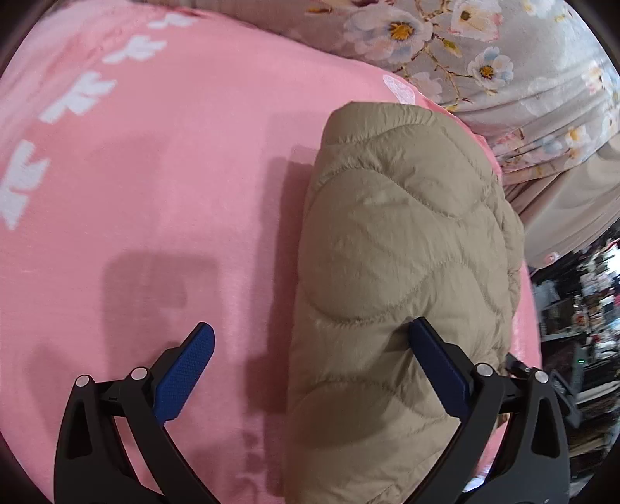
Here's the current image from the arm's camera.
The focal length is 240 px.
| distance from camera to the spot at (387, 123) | 14.8cm |
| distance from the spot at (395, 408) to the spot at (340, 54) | 67.5cm |
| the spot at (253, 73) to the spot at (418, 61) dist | 48.4cm |
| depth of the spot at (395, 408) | 9.4cm |
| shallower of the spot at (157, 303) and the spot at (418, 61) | the spot at (157, 303) |
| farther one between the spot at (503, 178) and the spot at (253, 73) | the spot at (503, 178) |
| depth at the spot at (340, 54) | 44.5cm |
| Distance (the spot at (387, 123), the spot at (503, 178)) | 94.9cm |
